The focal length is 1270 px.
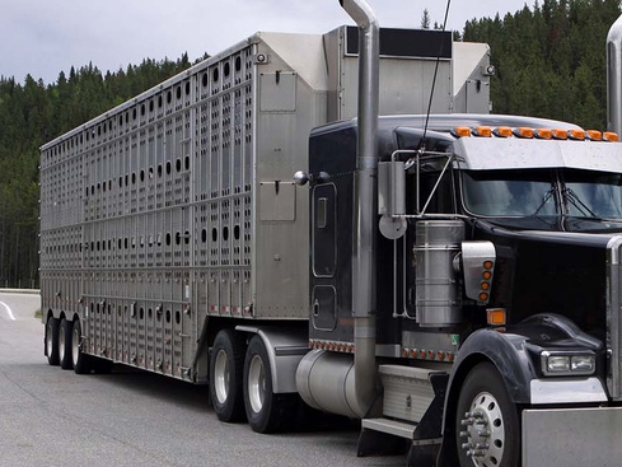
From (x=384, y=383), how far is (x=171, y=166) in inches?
267

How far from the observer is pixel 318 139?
12549mm

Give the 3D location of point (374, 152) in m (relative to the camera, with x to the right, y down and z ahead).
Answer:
(0.56, -0.71, 11.07)

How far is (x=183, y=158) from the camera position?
1649cm

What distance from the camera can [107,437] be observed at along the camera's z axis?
13.1 meters

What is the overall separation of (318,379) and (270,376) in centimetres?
110

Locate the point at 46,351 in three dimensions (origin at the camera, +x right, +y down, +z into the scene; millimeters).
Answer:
(-5139, 2300, 24902)

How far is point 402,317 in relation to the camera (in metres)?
10.9

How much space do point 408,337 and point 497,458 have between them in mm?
2078

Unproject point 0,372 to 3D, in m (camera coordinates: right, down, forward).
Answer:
(-5.39, 2.41, 22.28)

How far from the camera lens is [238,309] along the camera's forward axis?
46.2 feet

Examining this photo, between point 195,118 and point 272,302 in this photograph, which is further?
point 195,118

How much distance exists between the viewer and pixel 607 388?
8623mm

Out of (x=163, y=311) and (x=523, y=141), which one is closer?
(x=523, y=141)

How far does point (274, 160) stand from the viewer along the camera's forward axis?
13.7 metres

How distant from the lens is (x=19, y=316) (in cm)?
5348

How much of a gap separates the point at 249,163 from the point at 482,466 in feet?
18.8

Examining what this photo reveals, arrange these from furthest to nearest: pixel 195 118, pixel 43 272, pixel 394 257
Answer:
pixel 43 272
pixel 195 118
pixel 394 257

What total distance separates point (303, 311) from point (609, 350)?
5276 mm

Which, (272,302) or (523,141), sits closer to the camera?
(523,141)

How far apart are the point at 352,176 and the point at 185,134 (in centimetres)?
518

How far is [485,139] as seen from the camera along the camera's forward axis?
1030cm

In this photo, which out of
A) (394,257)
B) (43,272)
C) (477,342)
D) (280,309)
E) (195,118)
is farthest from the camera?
(43,272)
